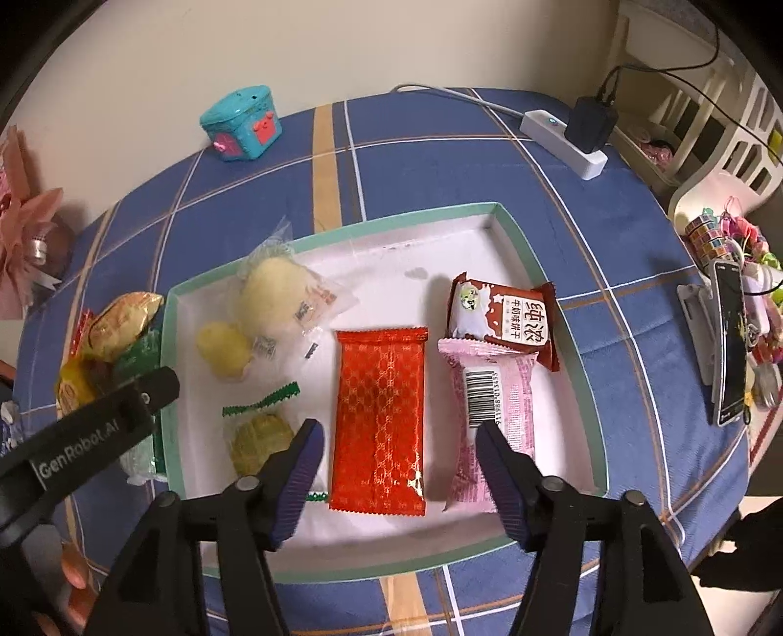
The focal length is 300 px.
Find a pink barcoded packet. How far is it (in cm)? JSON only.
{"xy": [490, 376], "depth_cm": 16.0}
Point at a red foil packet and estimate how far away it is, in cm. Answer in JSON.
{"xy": [379, 436], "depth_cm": 17.7}
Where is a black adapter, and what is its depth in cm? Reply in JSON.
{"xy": [591, 122], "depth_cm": 20.5}
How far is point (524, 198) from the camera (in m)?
0.251
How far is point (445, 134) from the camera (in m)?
0.288
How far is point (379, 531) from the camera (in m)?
0.167
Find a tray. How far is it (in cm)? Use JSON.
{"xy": [398, 263], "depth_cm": 22.8}
